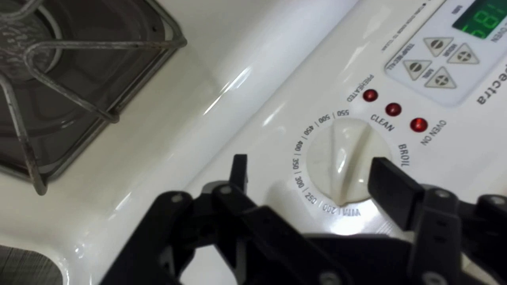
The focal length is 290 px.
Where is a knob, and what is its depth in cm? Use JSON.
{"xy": [318, 158], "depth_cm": 19.3}
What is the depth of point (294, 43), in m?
0.357
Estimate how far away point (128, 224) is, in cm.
35.2
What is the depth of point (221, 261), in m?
0.200
